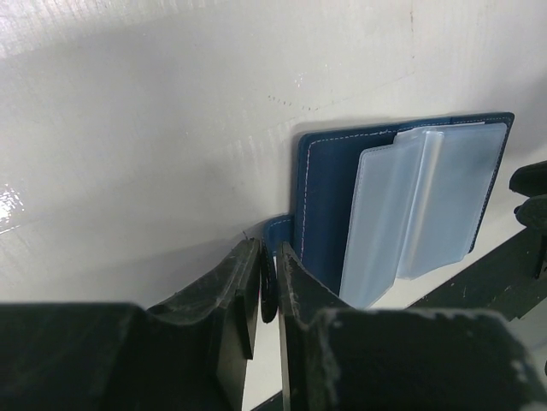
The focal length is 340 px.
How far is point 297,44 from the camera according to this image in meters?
0.132

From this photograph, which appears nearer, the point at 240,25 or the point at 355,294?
the point at 240,25

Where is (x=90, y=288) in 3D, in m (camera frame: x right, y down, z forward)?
(-0.074, 0.033, 0.133)

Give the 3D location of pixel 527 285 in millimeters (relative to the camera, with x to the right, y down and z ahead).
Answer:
(262, 82, 340)

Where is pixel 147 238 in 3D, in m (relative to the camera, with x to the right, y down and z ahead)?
(-0.052, 0.013, 0.136)

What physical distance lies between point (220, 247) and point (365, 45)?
11.0 centimetres

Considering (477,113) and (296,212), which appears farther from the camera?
(477,113)

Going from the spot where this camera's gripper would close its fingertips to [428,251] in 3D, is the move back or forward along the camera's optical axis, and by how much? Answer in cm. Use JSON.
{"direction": "forward", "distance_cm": 6.2}

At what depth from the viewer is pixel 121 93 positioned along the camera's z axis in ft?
0.367

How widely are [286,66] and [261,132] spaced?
0.028 metres

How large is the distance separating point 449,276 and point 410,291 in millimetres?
44

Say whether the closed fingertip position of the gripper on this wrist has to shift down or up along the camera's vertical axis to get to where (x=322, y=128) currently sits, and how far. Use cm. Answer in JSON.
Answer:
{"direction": "up", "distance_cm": 5.2}

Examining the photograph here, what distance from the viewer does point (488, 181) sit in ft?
0.699

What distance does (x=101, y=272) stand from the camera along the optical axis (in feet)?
0.435

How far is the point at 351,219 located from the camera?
0.162m

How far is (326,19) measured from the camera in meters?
0.134

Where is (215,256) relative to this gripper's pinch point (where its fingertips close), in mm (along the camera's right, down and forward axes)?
(-23, 7, 4)

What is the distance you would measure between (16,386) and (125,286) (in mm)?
118

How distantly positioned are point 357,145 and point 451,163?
2.72 inches

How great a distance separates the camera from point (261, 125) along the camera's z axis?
0.139 metres

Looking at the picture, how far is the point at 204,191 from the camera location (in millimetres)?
139

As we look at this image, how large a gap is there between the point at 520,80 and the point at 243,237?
0.638ft

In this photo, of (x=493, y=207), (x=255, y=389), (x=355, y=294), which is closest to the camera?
(x=355, y=294)

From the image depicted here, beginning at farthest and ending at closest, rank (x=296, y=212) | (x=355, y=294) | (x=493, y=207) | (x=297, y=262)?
(x=493, y=207) → (x=355, y=294) → (x=296, y=212) → (x=297, y=262)

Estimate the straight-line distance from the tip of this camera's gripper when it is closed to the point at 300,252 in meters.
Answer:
0.024

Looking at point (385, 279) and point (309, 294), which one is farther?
point (385, 279)

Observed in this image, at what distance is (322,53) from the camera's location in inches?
5.45
